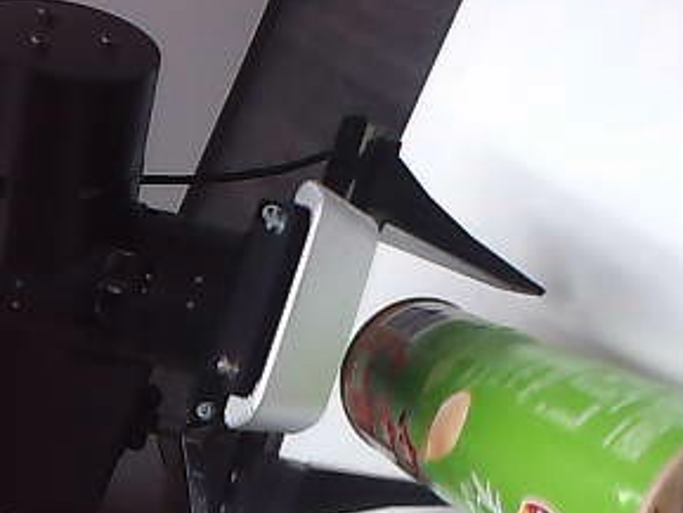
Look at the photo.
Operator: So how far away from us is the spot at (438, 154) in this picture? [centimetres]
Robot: Approx. 59.8 cm
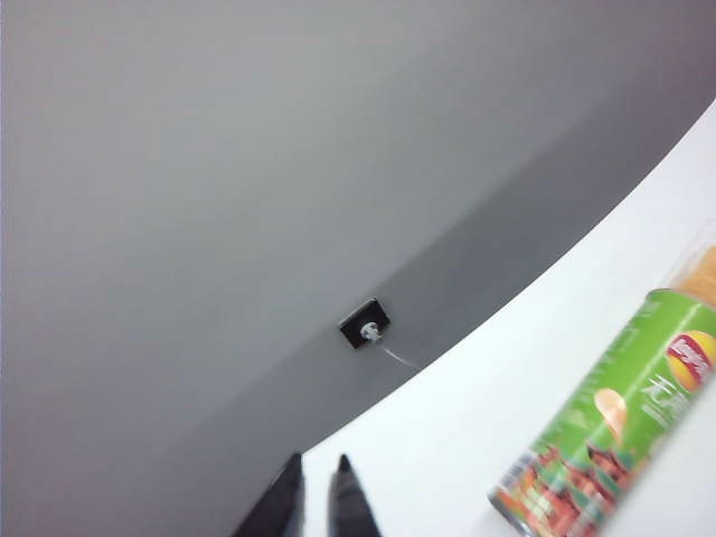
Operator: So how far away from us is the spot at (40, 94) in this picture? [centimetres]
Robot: Approx. 52.9 cm
